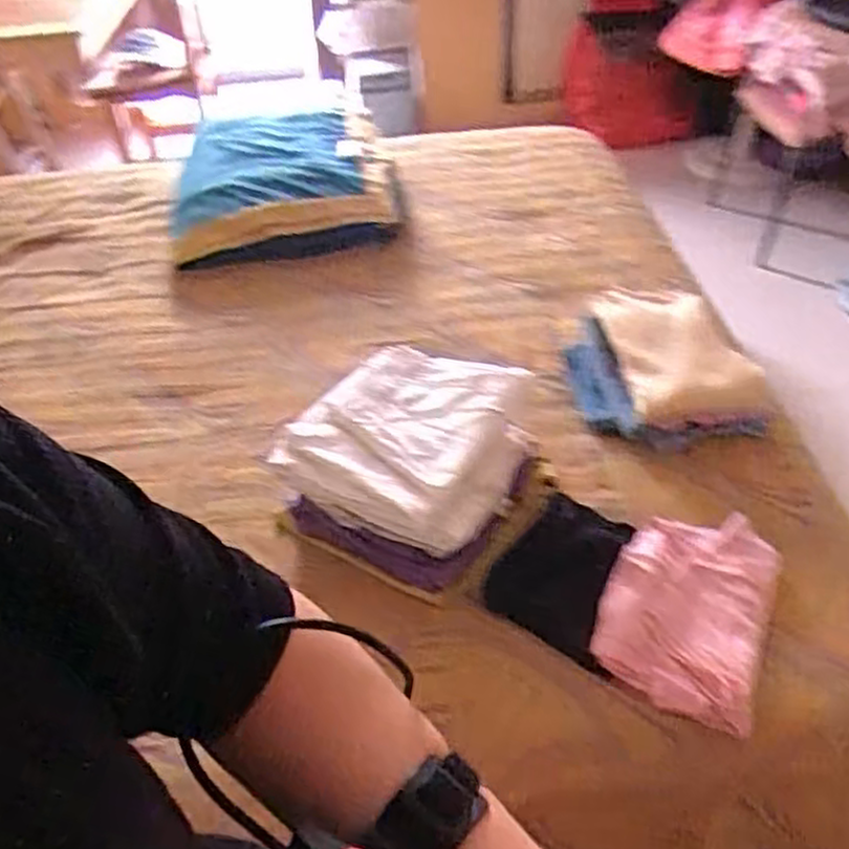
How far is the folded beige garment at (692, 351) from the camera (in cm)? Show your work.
Edges: (590, 301), (771, 412)
Actual size ≈ 34.4 cm
Apparent size = sqrt((771 - 590)^2 + (412 - 301)^2) = 212 px
Focal length ≈ 800 px
Distance = focal length * actual size / apparent size = 800 * 34.4 / 212 = 129.8 cm
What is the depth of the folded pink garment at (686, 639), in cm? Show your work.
Edges: (739, 513), (701, 724)
Actual size ≈ 27.5 cm
Apparent size = sqrt((739 - 701)^2 + (724 - 513)^2) = 214 px
Distance = focal length * actual size / apparent size = 800 * 27.5 / 214 = 102.8 cm
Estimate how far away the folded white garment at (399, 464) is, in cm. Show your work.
Edges: (283, 426), (506, 504)
Actual size ≈ 33.8 cm
Apparent size = sqrt((506 - 283)^2 + (504 - 426)^2) = 236 px
Distance = focal length * actual size / apparent size = 800 * 33.8 / 236 = 114.6 cm
